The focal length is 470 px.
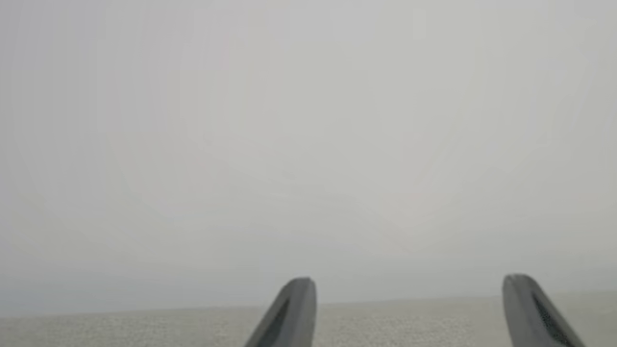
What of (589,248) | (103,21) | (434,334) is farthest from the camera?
(589,248)

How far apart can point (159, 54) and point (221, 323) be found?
21.6cm

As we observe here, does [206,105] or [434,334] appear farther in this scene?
[206,105]

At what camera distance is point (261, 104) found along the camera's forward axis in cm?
43.2

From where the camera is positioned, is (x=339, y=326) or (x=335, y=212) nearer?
(x=339, y=326)

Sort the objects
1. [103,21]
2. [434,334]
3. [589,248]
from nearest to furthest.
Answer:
[434,334], [103,21], [589,248]

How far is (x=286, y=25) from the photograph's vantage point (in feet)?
1.35

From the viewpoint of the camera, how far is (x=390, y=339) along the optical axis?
28.8 centimetres

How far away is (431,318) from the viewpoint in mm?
306

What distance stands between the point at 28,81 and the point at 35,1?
5.7cm

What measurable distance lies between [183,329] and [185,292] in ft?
0.57

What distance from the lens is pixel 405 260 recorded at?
0.51 meters

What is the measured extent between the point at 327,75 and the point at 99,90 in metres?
0.18

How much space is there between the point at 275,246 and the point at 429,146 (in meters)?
0.18

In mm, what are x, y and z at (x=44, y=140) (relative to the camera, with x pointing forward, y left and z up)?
(410, 199, 24)

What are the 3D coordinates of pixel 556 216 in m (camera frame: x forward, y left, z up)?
(0.540, -0.308, -0.052)

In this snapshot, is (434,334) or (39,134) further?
(39,134)

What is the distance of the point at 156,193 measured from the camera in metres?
0.44

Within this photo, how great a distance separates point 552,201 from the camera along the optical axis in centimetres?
53.0

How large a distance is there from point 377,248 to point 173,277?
201 millimetres

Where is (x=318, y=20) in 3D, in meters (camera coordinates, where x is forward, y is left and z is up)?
(0.414, -0.010, 0.128)

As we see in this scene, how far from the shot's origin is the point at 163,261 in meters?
0.46

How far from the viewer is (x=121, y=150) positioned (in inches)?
16.71
